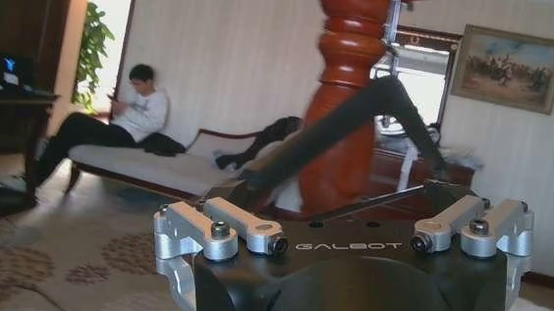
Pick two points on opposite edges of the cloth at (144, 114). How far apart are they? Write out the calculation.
True span ≈ 51.2 cm
Edge pixels: (129, 134), (164, 91)
Apparent span = √((164 - 129)² + (134 - 91)²) = 55 px
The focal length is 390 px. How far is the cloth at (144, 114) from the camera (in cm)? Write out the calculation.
Depth = focal length × true span / apparent span = 390 × 51.2 / 55 = 363.1 cm
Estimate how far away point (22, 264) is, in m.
2.072
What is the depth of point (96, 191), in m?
3.258
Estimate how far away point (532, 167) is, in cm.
319.0
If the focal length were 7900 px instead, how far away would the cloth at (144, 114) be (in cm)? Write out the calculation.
Depth = focal length × true span / apparent span = 7900 × 51.2 / 55 = 7354.2 cm
